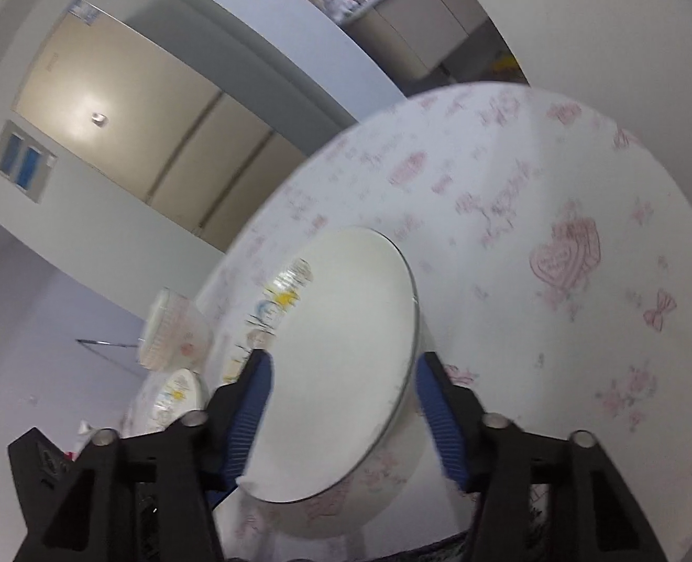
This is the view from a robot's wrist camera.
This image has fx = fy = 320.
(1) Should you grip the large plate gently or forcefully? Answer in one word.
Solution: Gently
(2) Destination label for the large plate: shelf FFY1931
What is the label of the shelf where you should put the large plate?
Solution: Shelf FFY1931
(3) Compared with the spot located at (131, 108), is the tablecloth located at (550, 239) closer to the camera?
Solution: Yes
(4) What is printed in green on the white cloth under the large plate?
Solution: The prints on the cloth are pink or red rather than green, and include hearts and a bow.
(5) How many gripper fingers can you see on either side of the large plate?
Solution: There are two gripper fingers.
